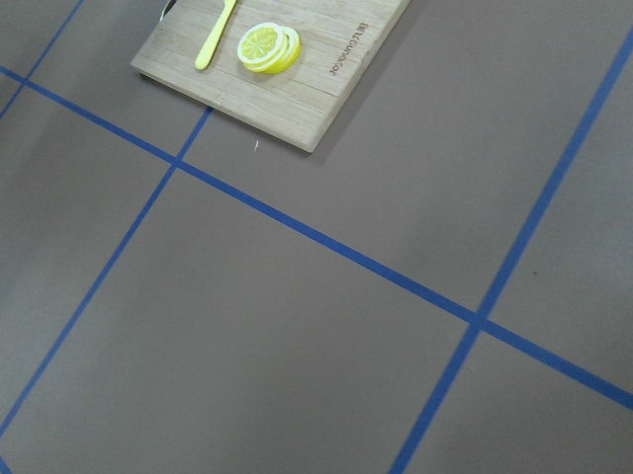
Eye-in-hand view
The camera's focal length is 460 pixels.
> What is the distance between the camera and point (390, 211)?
It's 0.44m away.
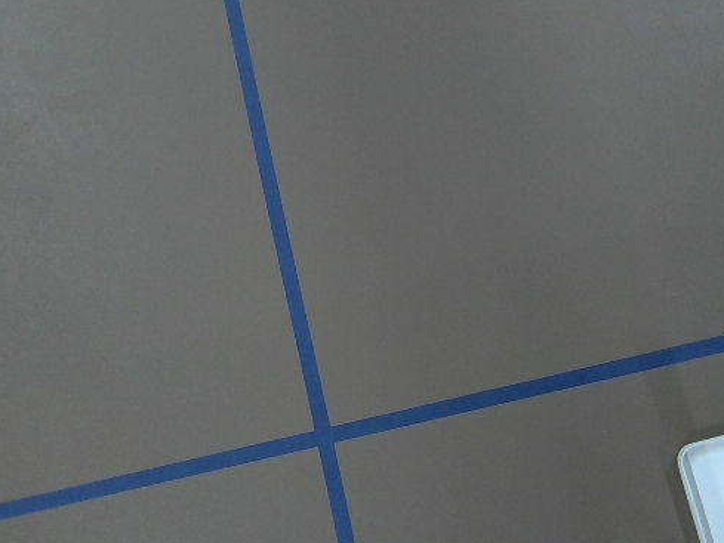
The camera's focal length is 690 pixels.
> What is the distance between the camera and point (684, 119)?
It's 0.43m away.
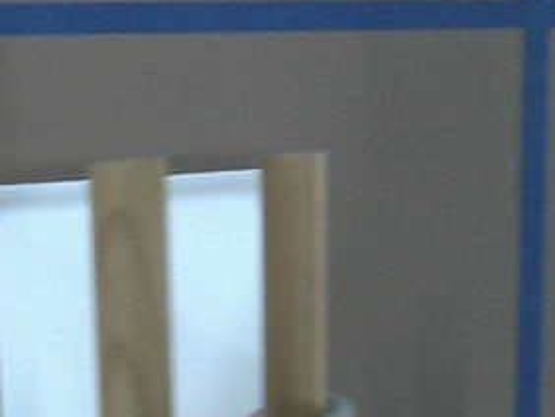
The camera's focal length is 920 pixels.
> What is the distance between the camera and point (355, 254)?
It's 0.32m away.
